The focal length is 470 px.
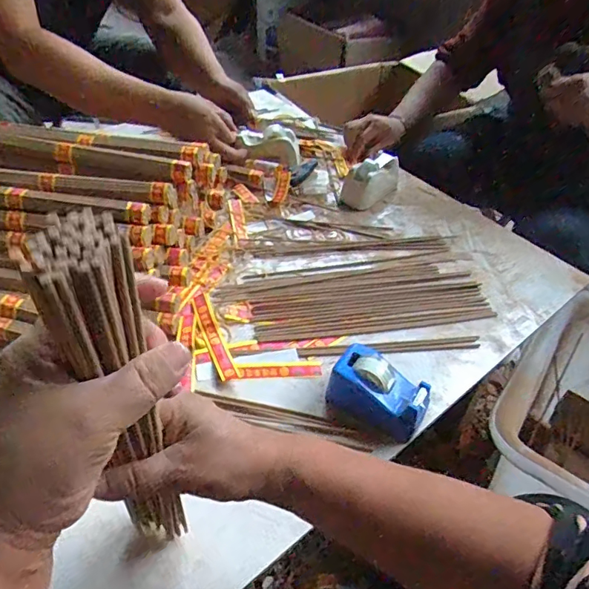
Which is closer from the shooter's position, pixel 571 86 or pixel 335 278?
pixel 335 278

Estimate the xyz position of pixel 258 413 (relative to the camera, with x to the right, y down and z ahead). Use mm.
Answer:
(-37, 123, 490)

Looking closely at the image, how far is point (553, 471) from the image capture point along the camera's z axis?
23.39 inches

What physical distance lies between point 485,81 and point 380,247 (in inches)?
23.52

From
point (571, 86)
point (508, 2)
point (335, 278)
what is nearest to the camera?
point (335, 278)

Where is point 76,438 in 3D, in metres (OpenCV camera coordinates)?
(-0.086, 0.056, 0.186)

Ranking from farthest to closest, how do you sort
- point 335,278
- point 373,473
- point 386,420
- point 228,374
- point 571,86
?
point 571,86 > point 335,278 > point 228,374 > point 386,420 > point 373,473

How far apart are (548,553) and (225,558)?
0.802 feet

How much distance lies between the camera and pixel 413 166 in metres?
1.200

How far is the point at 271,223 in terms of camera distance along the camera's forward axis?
2.373 feet

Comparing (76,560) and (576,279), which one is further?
(576,279)

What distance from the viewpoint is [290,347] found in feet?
1.817

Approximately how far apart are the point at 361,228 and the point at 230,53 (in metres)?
1.993

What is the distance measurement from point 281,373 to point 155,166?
306 mm

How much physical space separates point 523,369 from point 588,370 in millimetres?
315

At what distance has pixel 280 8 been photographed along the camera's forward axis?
6.870 feet

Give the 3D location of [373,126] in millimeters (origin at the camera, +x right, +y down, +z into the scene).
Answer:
(144, -307, 864)

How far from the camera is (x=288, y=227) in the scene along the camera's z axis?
28.56 inches

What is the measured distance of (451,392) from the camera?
20.58 inches

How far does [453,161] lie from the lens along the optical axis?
1105mm

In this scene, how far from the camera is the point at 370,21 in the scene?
1.746m

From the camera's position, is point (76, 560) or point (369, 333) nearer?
point (76, 560)

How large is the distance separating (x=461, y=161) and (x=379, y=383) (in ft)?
2.623
